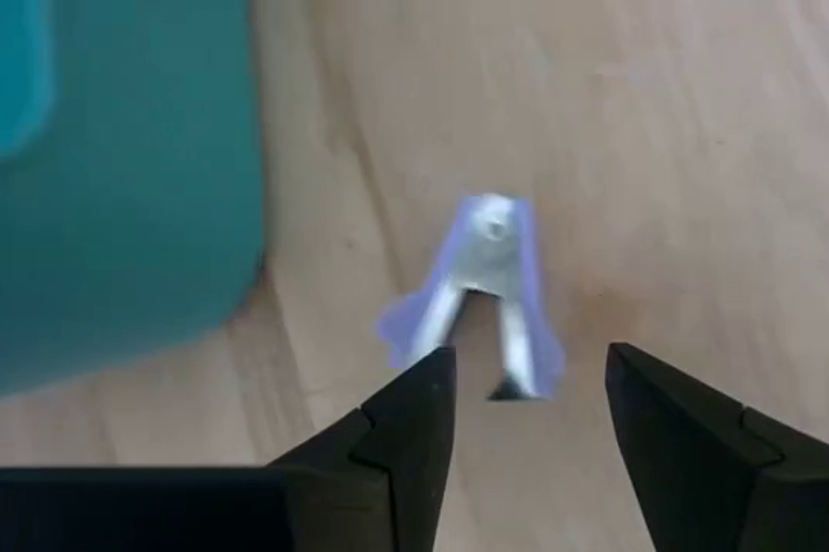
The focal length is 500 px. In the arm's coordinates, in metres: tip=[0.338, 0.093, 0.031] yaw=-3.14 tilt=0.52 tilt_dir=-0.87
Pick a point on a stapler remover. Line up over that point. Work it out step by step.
Stapler remover: at (487, 285)
Spot straight below the gripper: (555, 352)
Offset right in the picture ≈ -0.017 m
Offset up in the picture ≈ 0.018 m
Picture right, in the arm's axes = (cos(yaw), sin(yaw)) = (cos(-3.14), sin(-3.14)) = (-1.000, -0.002)
Picture up, in the arm's axes = (-sin(yaw), cos(yaw)) = (0.002, -1.000)
Move = offset right × picture right + offset up × picture up = -0.017 × (-1.000, -0.002) + 0.018 × (0.002, -1.000) = (0.017, -0.018) m
New position = tip + move = (0.338, 0.093) + (0.017, -0.018) = (0.355, 0.075) m
Length of the move = √(0.017² + (-0.018)²) = 0.025 m
Lined up already (within 0.02 m)? 0.025 ≥ 0.02, so no
